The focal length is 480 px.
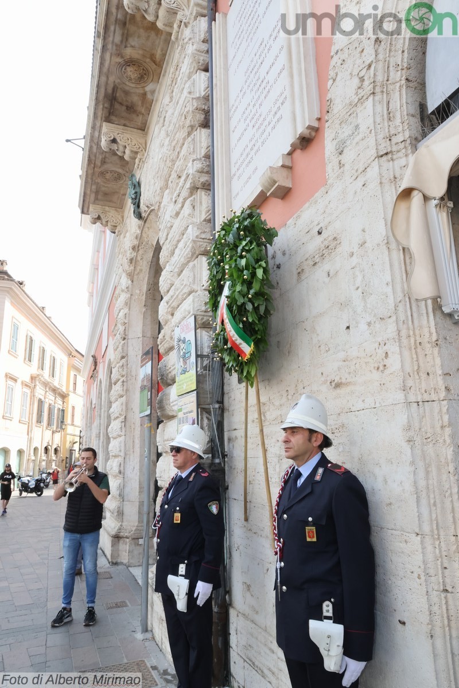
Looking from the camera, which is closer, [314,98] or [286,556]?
[286,556]

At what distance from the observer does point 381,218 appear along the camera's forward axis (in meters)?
2.41

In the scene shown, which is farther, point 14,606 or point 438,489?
point 14,606

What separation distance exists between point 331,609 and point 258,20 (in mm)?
4368

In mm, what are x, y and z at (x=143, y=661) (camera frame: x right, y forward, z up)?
(-775, 4289, -2856)

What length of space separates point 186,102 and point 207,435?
3718 millimetres

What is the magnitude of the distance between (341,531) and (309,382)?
1.07 metres

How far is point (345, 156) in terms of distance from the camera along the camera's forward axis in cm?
276

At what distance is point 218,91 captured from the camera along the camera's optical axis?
4.80 meters

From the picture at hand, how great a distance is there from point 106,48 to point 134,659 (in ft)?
25.0

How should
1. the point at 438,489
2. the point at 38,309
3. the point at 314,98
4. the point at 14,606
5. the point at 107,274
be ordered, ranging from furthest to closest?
1. the point at 38,309
2. the point at 107,274
3. the point at 14,606
4. the point at 314,98
5. the point at 438,489

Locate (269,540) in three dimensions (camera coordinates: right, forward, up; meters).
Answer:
(0.28, 3.34, -1.38)

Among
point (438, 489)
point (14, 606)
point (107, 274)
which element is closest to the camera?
point (438, 489)

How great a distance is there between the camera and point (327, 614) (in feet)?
6.96

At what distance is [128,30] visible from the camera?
673 centimetres

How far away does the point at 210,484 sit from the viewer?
11.6 feet

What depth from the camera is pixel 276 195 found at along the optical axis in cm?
356

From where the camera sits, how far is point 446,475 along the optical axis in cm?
205

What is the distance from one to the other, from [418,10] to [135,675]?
504 centimetres

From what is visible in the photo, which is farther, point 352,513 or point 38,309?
point 38,309

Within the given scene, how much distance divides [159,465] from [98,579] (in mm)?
2986

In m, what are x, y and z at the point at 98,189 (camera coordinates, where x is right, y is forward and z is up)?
(-2.78, 10.13, 3.28)

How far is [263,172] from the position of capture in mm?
3693
